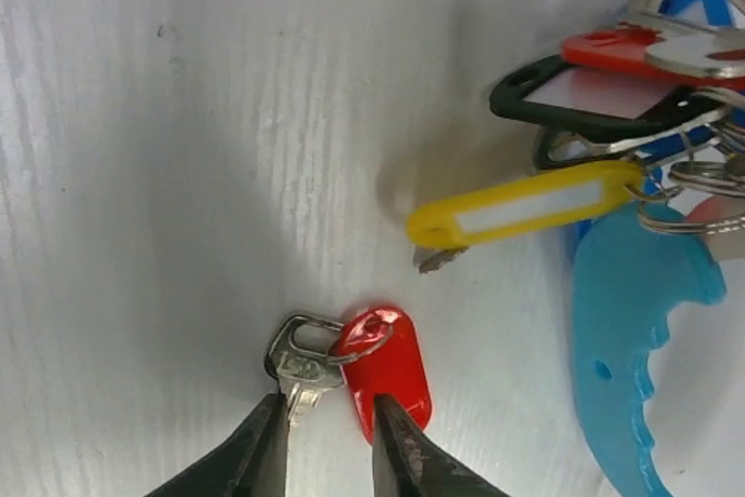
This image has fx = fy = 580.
With a tolerance of 4 cm, is the gripper pointed at the red-tagged key at (390, 370)? -> Yes
Is the light-blue handle at (633, 274) to the gripper's left or to its right? -> right
Would you say the key tag at (555, 198) is left or right of the gripper? -> right
remaining gripper advance to the red-tagged key at (390, 370) in cm? -> 1.0
